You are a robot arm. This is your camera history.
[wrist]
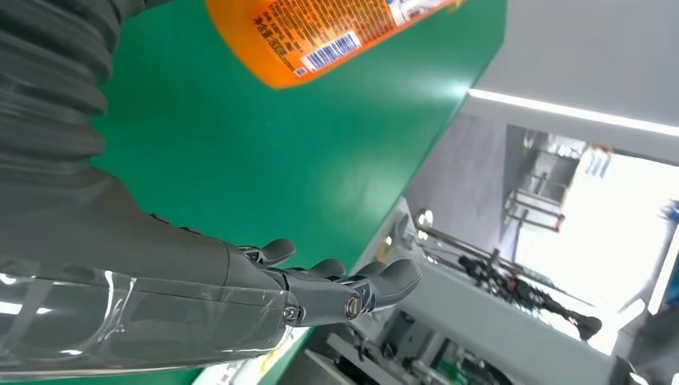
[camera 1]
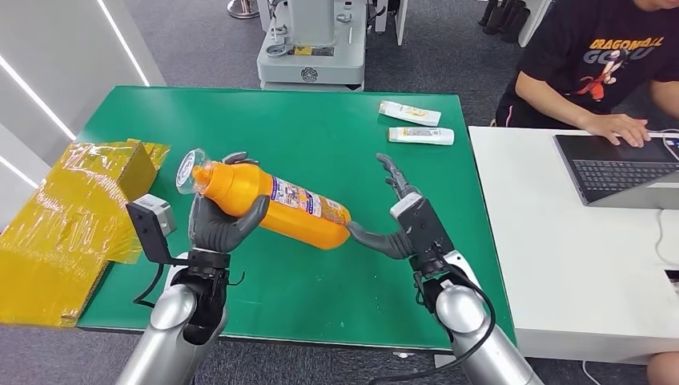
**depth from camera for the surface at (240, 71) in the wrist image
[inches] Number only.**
15.0

